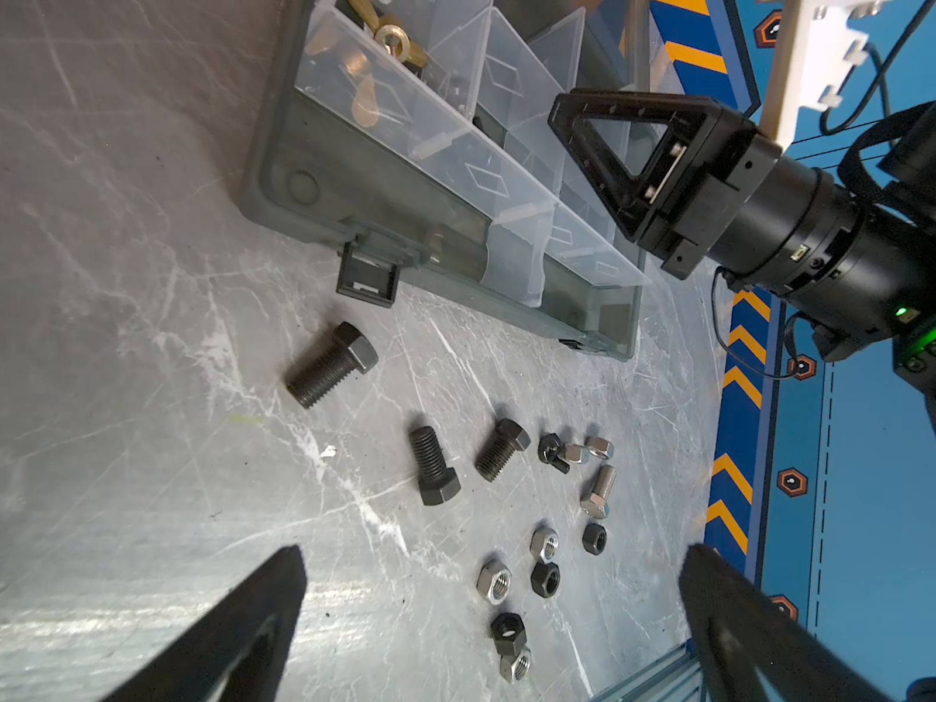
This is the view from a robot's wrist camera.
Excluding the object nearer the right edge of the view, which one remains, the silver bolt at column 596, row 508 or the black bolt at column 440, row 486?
the black bolt
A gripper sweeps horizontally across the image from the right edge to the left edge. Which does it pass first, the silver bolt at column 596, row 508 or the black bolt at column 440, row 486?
the silver bolt
